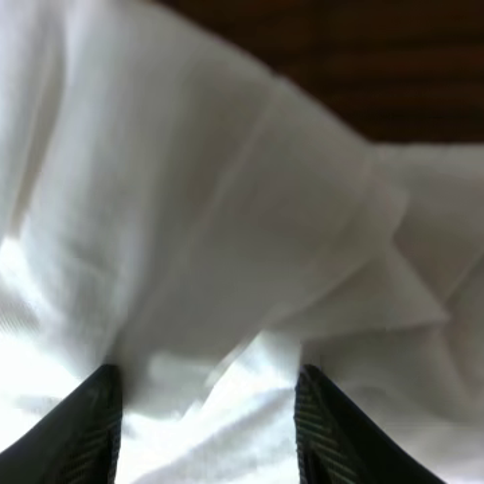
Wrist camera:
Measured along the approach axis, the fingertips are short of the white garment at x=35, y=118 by 0.7 inches.
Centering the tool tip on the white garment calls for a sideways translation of 1.4 inches to the left.
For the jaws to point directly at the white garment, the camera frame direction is up.
